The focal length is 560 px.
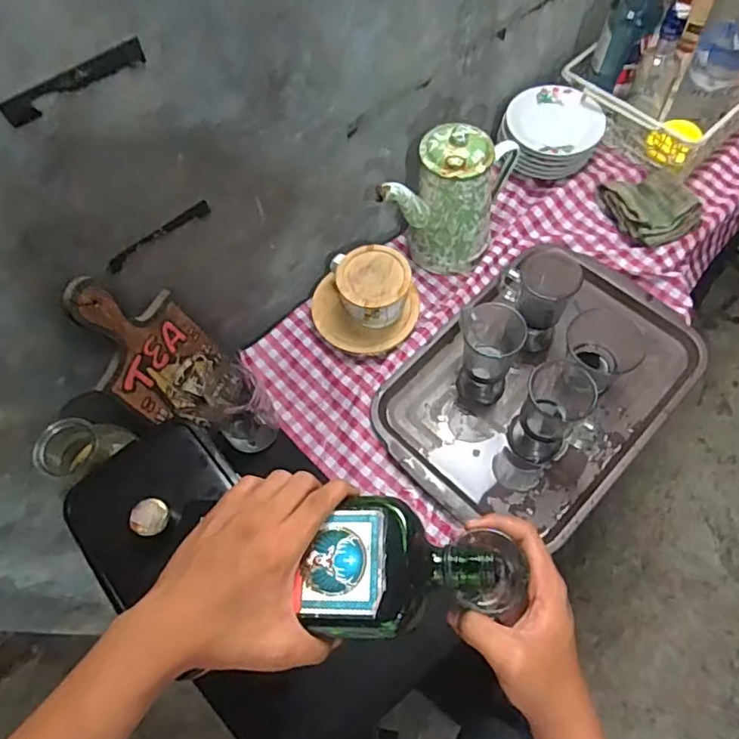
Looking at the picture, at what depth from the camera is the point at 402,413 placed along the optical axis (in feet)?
2.57

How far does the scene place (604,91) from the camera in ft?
2.91

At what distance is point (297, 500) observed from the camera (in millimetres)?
377

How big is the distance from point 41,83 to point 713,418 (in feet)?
5.47

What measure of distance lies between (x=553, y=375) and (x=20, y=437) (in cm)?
68.3

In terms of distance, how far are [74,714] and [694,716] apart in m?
1.38

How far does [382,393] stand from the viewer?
2.592 ft

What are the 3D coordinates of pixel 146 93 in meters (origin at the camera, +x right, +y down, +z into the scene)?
(-0.200, -0.248, 0.502)

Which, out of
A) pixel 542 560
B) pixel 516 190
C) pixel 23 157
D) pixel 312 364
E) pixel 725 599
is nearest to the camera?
pixel 542 560

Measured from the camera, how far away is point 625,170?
0.92 m

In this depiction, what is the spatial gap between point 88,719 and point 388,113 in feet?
2.35

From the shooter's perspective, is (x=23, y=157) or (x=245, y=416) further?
(x=245, y=416)

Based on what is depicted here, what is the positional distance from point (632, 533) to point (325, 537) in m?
1.28

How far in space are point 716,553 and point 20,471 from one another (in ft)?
4.92

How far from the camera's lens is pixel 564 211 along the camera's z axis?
89.6cm

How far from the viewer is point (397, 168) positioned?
2.741 feet

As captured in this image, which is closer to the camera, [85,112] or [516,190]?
[85,112]

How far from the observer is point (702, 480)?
4.759 feet

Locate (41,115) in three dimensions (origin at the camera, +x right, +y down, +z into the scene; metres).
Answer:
(-0.265, -0.205, 0.453)

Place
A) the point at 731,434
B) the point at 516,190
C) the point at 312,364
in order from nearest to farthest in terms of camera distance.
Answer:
the point at 312,364
the point at 516,190
the point at 731,434

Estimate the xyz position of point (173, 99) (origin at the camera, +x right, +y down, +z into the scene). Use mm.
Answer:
(-184, -253, 524)

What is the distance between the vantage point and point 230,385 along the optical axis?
774 millimetres

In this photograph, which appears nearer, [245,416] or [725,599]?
[245,416]
